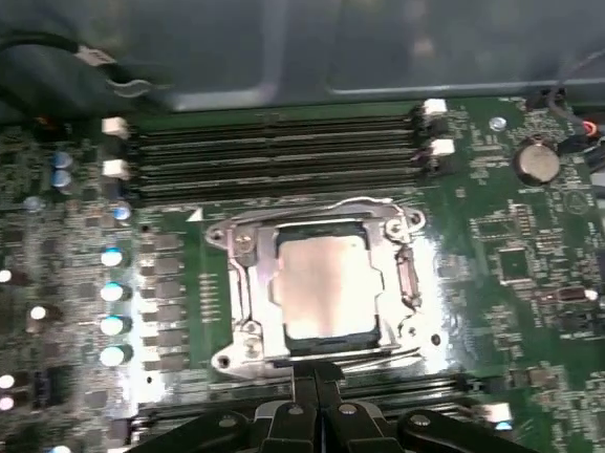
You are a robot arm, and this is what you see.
the spot at x=407, y=298 camera distance	19 cm
Distance (the spot at x=0, y=86, the spot at x=407, y=298)	19 cm
nearer item, the spot at x=297, y=418 vs the spot at x=338, y=254	the spot at x=297, y=418
the spot at x=267, y=356 observed depth	18 cm
the spot at x=0, y=86 z distance from camera	16 cm
the spot at x=9, y=450 camera range	15 cm
viewer distance to the spot at x=387, y=259	19 cm
Distance (the spot at x=338, y=254, the spot at x=9, y=450)	15 cm
